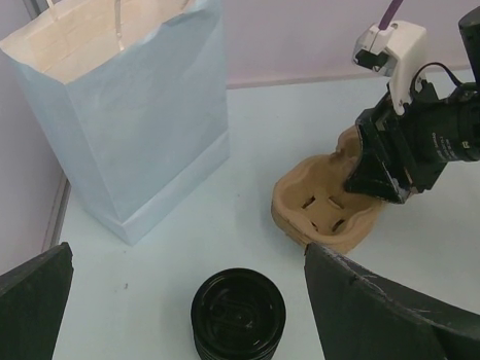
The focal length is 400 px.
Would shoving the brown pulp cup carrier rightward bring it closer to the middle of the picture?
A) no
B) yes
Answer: A)
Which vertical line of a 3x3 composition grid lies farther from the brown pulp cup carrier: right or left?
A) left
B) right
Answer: A)
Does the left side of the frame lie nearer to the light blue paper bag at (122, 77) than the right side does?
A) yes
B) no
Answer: A)
